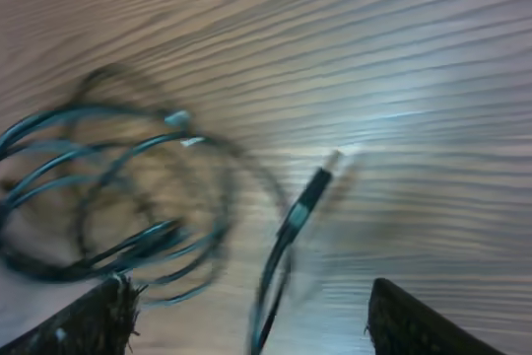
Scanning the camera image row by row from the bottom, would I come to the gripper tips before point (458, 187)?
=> yes
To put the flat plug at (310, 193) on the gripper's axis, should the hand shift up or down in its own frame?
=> down
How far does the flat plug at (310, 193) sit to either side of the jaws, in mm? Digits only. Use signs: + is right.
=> 38
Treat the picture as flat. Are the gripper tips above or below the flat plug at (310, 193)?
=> below
